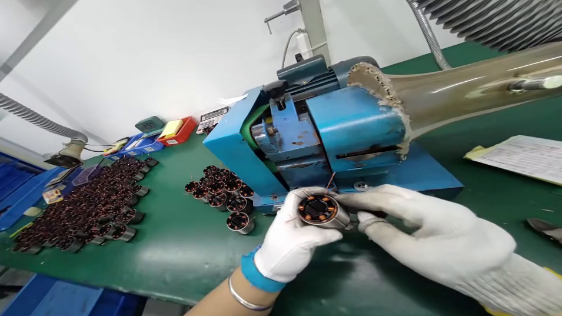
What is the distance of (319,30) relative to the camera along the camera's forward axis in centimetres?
53.6

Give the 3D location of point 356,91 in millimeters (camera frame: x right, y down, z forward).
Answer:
(94, -118, 283)

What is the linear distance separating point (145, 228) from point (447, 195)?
60.3 cm

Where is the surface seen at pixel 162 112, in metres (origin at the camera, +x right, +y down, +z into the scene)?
(-0.595, -0.309, 0.826)

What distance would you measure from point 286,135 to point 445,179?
0.211 meters

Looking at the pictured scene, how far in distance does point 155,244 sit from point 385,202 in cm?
47.7

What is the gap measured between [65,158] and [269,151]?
119.0cm

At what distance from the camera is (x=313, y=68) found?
15.85 inches

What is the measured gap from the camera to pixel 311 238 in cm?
18.7

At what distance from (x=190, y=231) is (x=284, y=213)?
0.300 meters

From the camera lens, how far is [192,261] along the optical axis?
1.063 feet

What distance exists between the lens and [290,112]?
302 mm

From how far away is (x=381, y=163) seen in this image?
264 millimetres

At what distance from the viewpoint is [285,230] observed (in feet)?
0.664

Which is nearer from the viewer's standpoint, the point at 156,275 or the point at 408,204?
the point at 408,204

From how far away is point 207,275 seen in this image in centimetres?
29.8

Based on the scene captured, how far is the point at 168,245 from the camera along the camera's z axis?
36.7 cm

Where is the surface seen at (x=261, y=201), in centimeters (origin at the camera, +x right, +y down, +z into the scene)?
(-3.8, 10.2, 32.9)

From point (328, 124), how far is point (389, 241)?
0.513ft
